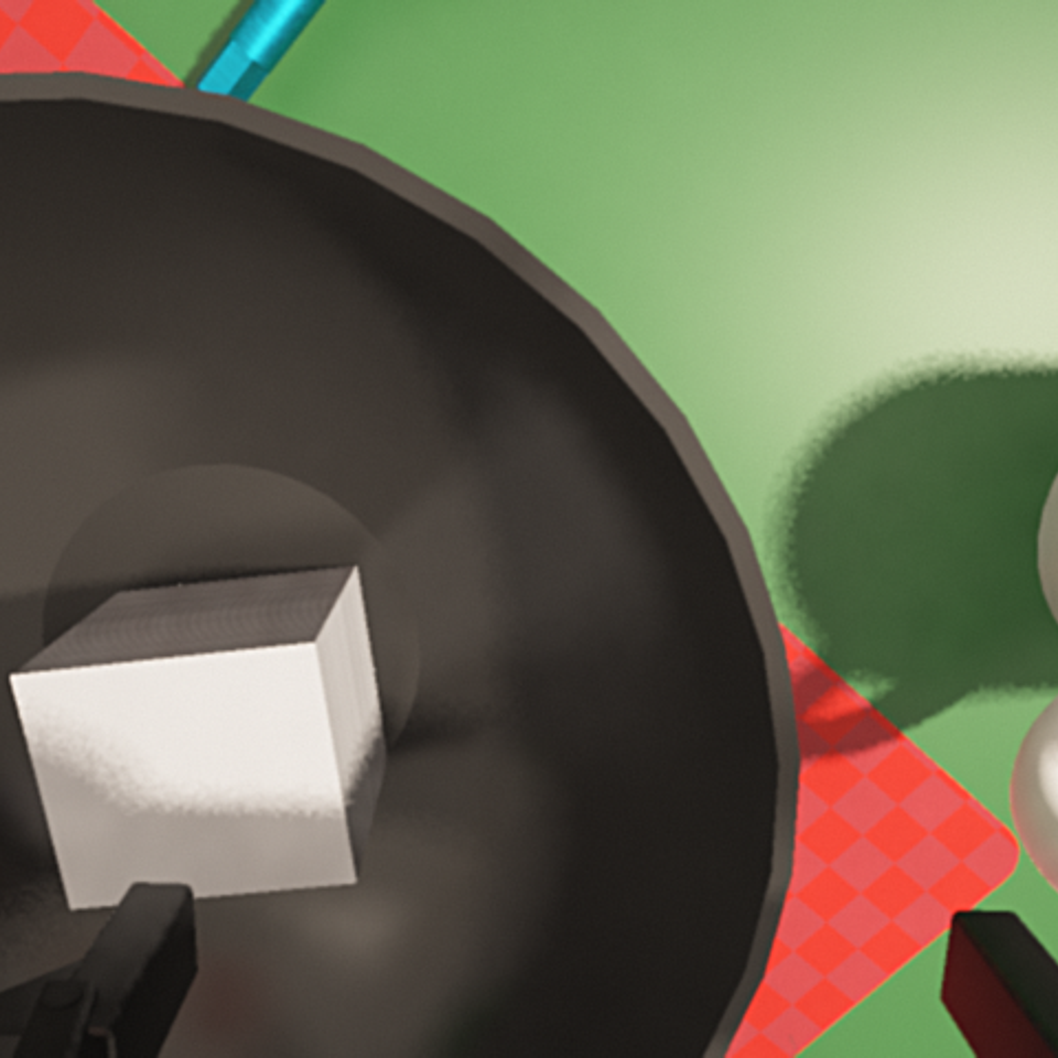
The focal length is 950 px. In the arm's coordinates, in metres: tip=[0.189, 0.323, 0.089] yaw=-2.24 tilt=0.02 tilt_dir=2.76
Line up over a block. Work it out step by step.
Block: pixel (210, 737)
Going straight down, the gripper lands at: (549, 777)
Offset right in the image: about -0.057 m
Offset up in the image: about 0.022 m
Image right, in the arm's axes = (cos(yaw), sin(yaw)) = (cos(-2.24), sin(-2.24)) = (-0.620, -0.784)
Image up, in the arm's axes = (-sin(yaw), cos(yaw)) = (0.784, -0.620)
Move = offset right * image right + offset up * image up = -0.057 * (-0.620, -0.784) + 0.022 * (0.784, -0.620) = (0.053, 0.031) m
Target = tip + move = (0.189, 0.323) + (0.053, 0.031) = (0.242, 0.354) m
Distance to move = sqrt(0.053^2 + 0.031^2) = 0.061 m
Already lined up (within 0.02 m)? 0.061 >= 0.02, so no
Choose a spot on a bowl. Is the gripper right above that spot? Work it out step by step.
Bowl: pixel (221, 415)
Going straight down, the gripper lands at: (549, 777)
Offset right in the image: about -0.065 m
Offset up in the image: about 0.069 m
Image right, in the arm's axes = (cos(yaw), sin(yaw)) = (cos(-2.24), sin(-2.24)) = (-0.620, -0.784)
Image up, in the arm's axes = (-sin(yaw), cos(yaw)) = (0.784, -0.620)
Move = offset right * image right + offset up * image up = -0.065 * (-0.620, -0.784) + 0.069 * (0.784, -0.620) = (0.094, 0.008) m
Target = tip + move = (0.189, 0.323) + (0.094, 0.008) = (0.283, 0.331) m
Distance to move = sqrt(0.094^2 + 0.008^2) = 0.094 m
Lined up (within 0.02 m)? 0.094 >= 0.02, so no
